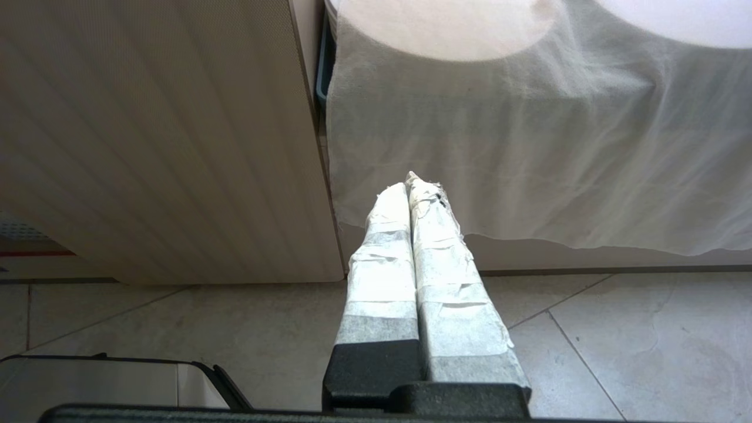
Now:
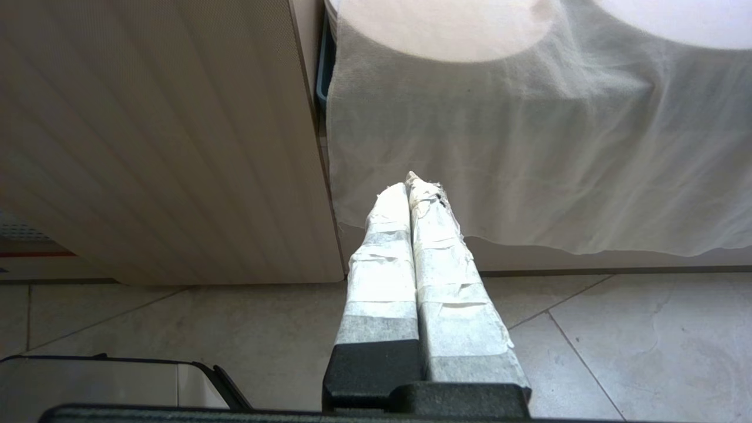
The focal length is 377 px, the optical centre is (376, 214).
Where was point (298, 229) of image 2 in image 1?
[298, 228]
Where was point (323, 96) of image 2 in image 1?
[323, 95]
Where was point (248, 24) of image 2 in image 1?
[247, 23]
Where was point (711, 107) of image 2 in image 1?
[712, 106]
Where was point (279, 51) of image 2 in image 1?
[279, 50]
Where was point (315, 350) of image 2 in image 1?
[315, 350]
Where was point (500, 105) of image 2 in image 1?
[500, 104]
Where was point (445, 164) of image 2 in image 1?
[445, 163]
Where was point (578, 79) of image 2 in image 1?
[579, 78]
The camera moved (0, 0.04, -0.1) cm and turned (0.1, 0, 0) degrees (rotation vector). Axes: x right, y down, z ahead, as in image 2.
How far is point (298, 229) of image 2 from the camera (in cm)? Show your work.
In image 1: (298, 228)
Lens distortion: small
Without the rotation = (298, 228) rotated by (-0.1, 0, 0) degrees = (298, 229)
Shift in x = 298 - 298 = 0 px, too small to triangulate
Depth: about 51.7 cm
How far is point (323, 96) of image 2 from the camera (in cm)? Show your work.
In image 1: (323, 95)
Lens distortion: small
Without the rotation = (323, 95) rotated by (-0.1, 0, 0) degrees = (323, 96)
Shift in x = 323 - 323 = 0 px, too small to triangulate
Depth: about 35.7 cm
